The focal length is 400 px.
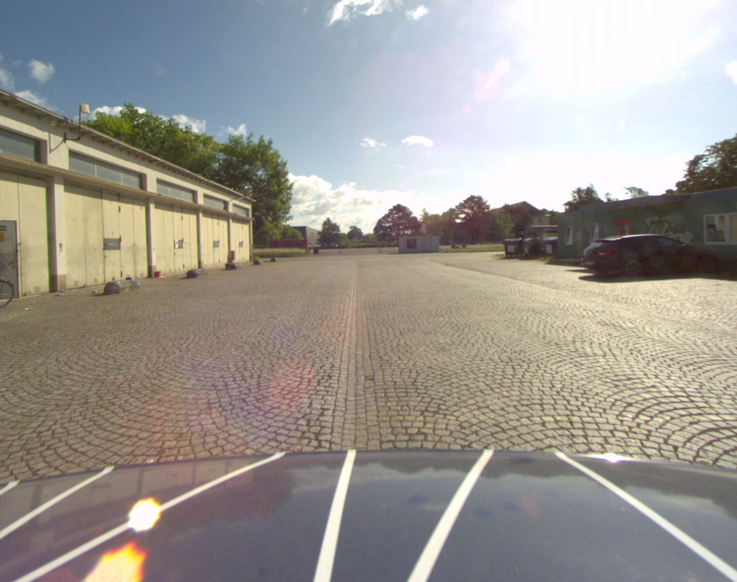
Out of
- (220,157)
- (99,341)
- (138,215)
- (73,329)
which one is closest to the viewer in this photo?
(99,341)

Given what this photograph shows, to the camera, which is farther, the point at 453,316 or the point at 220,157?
the point at 220,157

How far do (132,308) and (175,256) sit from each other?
11767 mm

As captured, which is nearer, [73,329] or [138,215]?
[73,329]

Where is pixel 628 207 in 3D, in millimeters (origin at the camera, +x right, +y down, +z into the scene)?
(12587, -4102, 19927)

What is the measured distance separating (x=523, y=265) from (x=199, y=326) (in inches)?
769

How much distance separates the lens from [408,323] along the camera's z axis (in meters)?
8.27

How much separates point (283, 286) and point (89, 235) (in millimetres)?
7217

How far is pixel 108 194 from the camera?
15.2m

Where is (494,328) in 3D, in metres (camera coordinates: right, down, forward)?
(2.24, 0.64, 7.50)

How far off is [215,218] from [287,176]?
50.0ft

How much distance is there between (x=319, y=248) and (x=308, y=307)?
6010cm

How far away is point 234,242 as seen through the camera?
30.9 m

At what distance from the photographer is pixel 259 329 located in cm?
800

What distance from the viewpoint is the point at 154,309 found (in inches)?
398

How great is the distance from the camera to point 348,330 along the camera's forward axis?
7.93 metres

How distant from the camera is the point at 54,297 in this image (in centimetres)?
1236

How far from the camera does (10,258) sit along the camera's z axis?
1009cm

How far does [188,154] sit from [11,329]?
30.9 metres

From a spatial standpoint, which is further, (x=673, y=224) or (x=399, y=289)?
(x=673, y=224)

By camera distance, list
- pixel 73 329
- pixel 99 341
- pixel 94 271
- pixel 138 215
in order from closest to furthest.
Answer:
pixel 99 341
pixel 73 329
pixel 94 271
pixel 138 215

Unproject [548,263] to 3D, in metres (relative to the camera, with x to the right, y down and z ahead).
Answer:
(10.08, -1.62, 23.24)

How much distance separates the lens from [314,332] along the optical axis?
7662 millimetres
